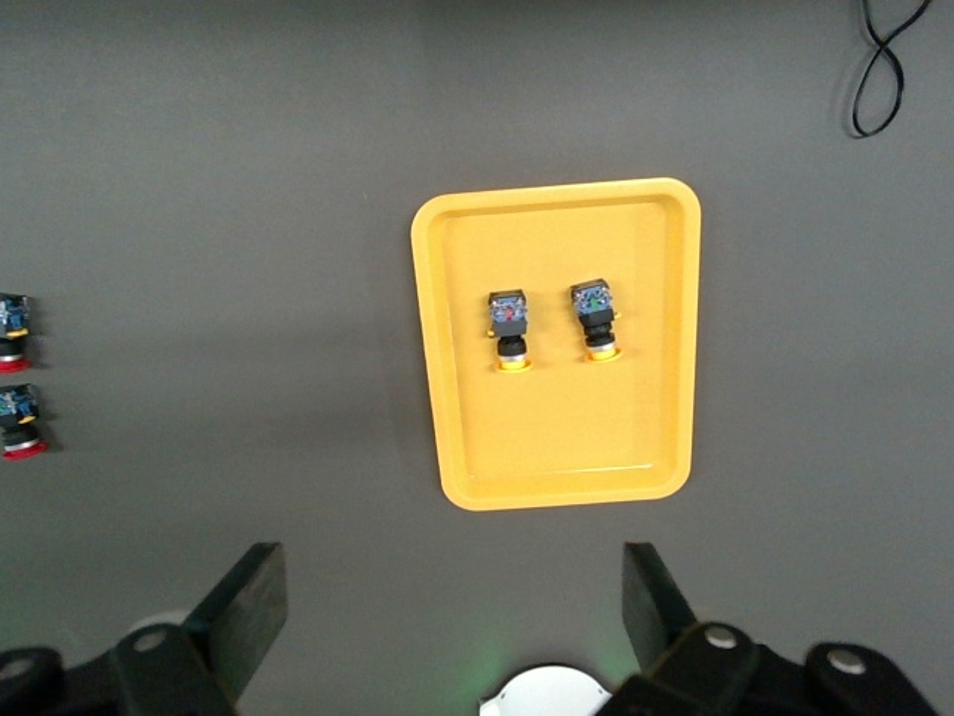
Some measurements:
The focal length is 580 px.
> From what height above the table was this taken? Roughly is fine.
About 57 cm
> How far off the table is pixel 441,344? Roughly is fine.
About 2 cm
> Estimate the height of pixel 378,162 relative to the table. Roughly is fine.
About 0 cm
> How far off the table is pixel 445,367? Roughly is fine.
About 2 cm
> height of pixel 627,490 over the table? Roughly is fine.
About 2 cm
